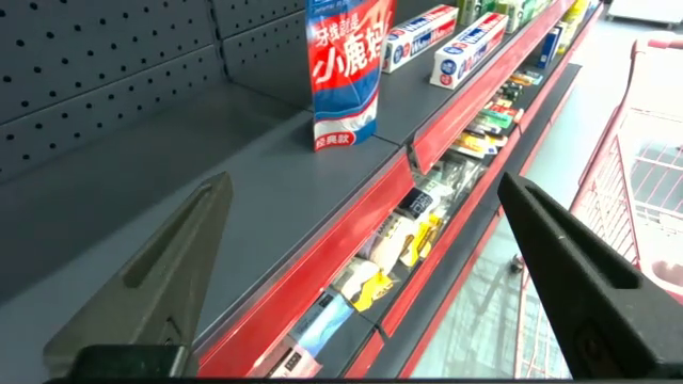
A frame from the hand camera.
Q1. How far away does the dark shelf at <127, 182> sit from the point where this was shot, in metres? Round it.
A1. Roughly 0.37 metres.

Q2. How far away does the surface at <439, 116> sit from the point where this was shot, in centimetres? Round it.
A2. Roughly 43 centimetres.

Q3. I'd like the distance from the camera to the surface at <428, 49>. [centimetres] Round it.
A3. Roughly 58 centimetres.

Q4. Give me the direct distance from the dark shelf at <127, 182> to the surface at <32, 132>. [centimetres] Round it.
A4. Roughly 13 centimetres.

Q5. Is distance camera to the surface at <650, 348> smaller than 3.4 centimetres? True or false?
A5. False.

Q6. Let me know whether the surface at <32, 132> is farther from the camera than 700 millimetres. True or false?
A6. False.

